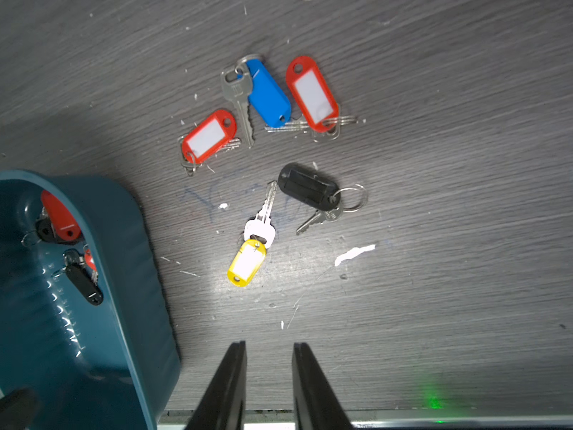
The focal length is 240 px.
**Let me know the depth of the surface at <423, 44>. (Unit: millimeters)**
Roughly 151 millimeters from the viewpoint.

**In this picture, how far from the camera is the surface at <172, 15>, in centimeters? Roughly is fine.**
The surface at <172, 15> sits about 17 centimeters away.

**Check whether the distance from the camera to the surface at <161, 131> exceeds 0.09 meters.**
Yep

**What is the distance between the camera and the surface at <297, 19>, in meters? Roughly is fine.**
Its depth is about 0.16 meters.

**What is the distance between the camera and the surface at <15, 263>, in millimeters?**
It's roughly 222 millimeters from the lens.

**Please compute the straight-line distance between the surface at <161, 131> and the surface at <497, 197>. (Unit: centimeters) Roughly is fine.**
Close to 25 centimeters.

